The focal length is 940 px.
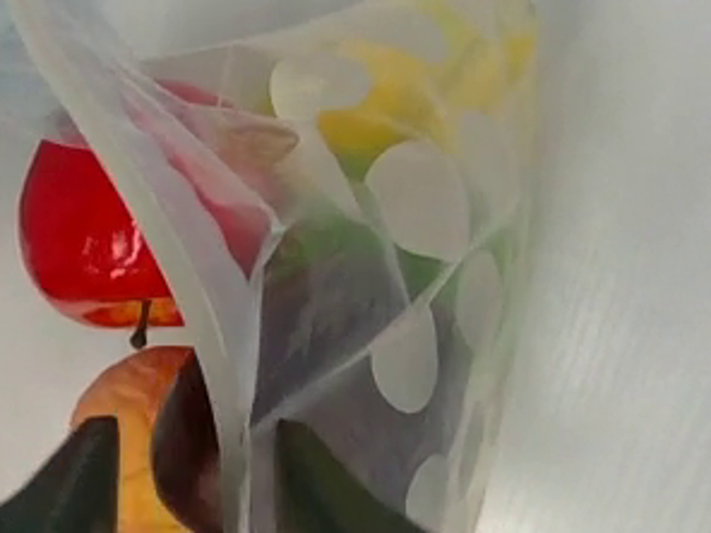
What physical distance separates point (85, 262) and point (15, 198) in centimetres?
15.5

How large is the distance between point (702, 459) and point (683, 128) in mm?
119

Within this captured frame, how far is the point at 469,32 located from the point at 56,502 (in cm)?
27.4

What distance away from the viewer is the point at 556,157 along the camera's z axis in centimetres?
36.5

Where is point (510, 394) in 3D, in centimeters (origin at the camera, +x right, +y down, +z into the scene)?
(5.8, 4.9, 36.9)

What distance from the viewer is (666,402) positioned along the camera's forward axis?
1.184ft

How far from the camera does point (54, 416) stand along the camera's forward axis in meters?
0.401

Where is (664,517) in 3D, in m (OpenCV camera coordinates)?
(0.112, 0.093, 0.362)

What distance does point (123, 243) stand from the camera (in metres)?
0.263

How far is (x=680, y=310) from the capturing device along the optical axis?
1.179 feet

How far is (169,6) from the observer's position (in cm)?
38.7

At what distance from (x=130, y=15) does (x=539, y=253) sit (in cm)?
19.2

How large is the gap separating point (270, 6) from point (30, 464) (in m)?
0.224

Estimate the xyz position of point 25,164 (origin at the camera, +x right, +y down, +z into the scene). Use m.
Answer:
(-0.145, -0.045, 0.400)

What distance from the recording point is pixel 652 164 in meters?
0.360

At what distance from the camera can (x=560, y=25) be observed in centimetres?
36.4

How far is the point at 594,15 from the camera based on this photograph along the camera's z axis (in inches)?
14.26

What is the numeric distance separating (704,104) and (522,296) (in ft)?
0.300
